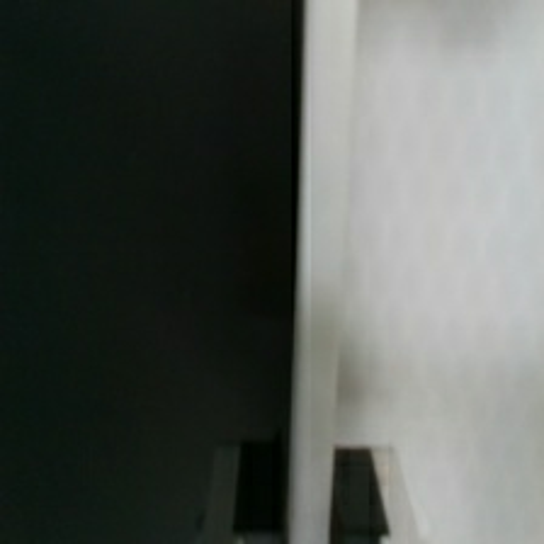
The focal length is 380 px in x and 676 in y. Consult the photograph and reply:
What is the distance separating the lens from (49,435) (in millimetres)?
117

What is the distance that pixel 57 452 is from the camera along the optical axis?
0.387ft

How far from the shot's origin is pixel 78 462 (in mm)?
118

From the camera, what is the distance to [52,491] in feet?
0.396

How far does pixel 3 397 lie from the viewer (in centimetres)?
11.5

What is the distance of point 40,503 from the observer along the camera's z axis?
122mm

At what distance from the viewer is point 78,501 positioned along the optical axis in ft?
0.396
